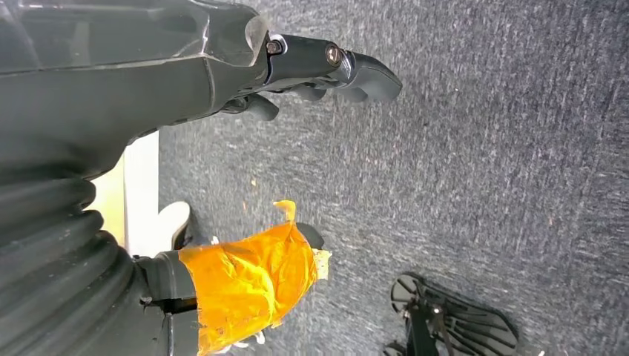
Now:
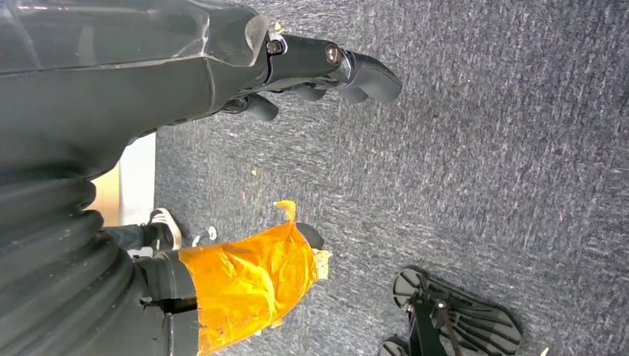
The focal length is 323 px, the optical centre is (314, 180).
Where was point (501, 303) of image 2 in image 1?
[496, 307]
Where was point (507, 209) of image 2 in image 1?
[499, 214]
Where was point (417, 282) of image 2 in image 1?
[413, 288]
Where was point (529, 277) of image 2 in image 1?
[522, 281]
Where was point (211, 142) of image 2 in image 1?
[212, 153]
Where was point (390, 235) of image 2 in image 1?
[386, 242]
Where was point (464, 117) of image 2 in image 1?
[454, 125]
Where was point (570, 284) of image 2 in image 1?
[563, 287]
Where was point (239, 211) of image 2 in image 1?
[240, 221]
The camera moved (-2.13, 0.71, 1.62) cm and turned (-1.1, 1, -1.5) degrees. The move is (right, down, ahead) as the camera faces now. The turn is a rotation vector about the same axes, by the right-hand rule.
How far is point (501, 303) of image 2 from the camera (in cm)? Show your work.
Match in image 1: (496, 307)
Lens distortion: small
Corrected for the turn = (496, 307) rotated by (1.1, -1, 1.5) degrees = (484, 303)
Shift in x = 484 - 501 = -17 px
Pixels from centre = 484 - 314 = 170 px
Depth = (focal length * move right - pixels from centre * move ahead) / shift = (323 * (-2.13) - 170 * 1.62) / (-17) = (-687.99 - 275.4) / (-17) = -963.39 / (-17) = 56.7 cm
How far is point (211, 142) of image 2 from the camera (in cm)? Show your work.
Match in image 1: (212, 153)
Lens distortion: small
Corrected for the turn = (212, 153) rotated by (1.1, -1, 1.5) degrees = (206, 144)
Shift in x = 206 - 211 = -5 px, too small to triangulate
Depth by eye ≈ 102.2 cm
